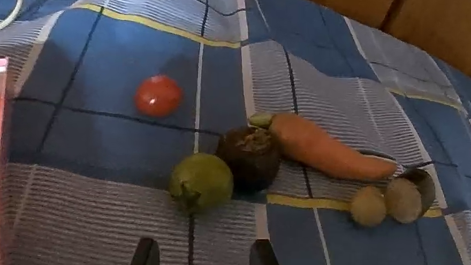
Relative to the green fruit near column 200, row 180, the carrot near column 302, row 139 is, in the camera's directions, 66 millimetres to the right, 24 millimetres up and 42 millimetres forward.
the location of the green fruit near column 200, row 180 relative to the dark brown fruit near column 248, row 149, in camera left/right, up/down, forward/back: 28 millimetres to the left, 17 millimetres down and 25 millimetres back
